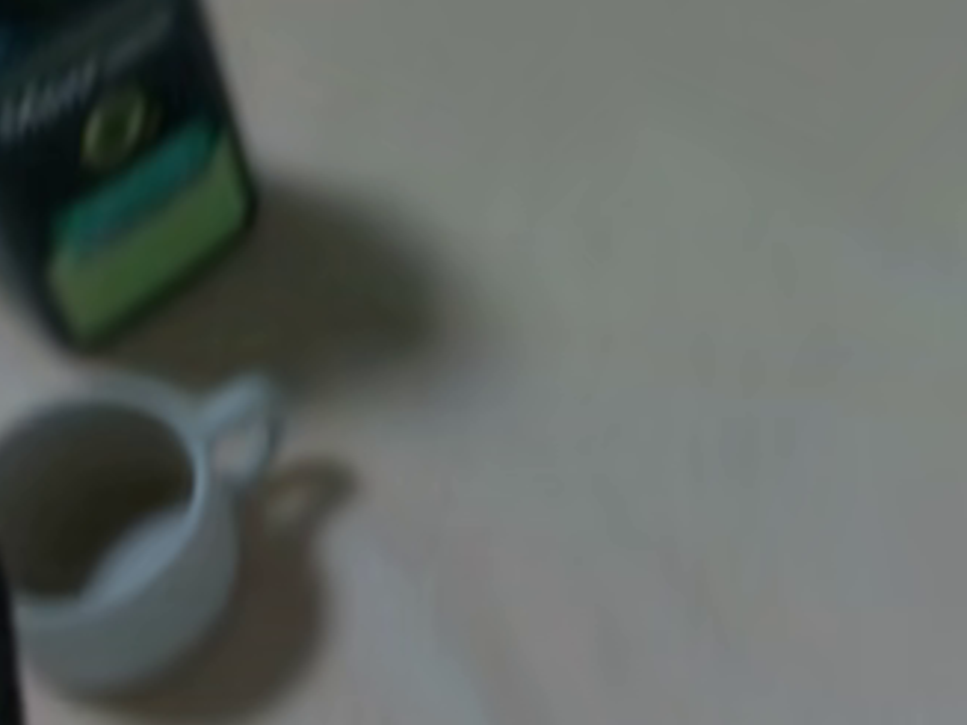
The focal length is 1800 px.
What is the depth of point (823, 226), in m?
0.468
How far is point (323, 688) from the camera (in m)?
0.396
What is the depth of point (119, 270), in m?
0.434
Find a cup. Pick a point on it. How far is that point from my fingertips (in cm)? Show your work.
Where the fingertips would meet: pixel (691, 630), depth ≈ 12.0 cm
Cup: pixel (104, 492), depth ≈ 41.9 cm
Forward = object depth - fingertip depth = 41.9 - 12.0 = 29.9 cm
Right of the fingertips ≈ -12.9 cm
Down from the fingertips ≈ 4.2 cm
Distance = √(forward² + right² + down²) = √(29.9² + (-12.9)² + 4.2²) = 32.8 cm
